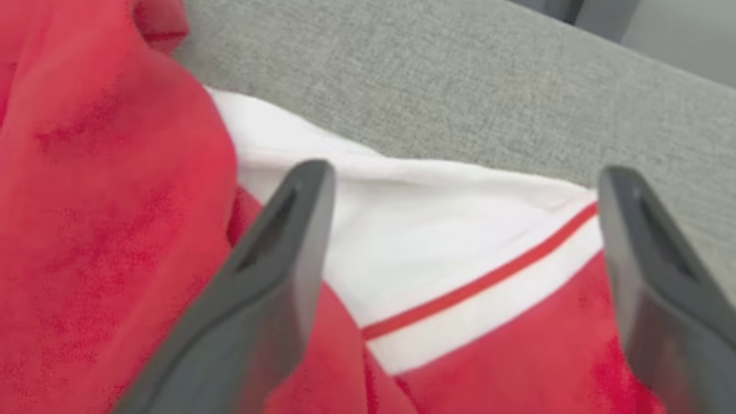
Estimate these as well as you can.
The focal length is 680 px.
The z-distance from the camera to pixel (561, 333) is 15.4 cm.
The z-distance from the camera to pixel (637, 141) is 19.2 cm.
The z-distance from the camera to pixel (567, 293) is 16.0 cm.
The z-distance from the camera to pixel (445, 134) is 18.8 cm.
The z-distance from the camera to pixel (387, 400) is 13.4 cm.
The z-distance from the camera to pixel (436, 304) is 16.0 cm.
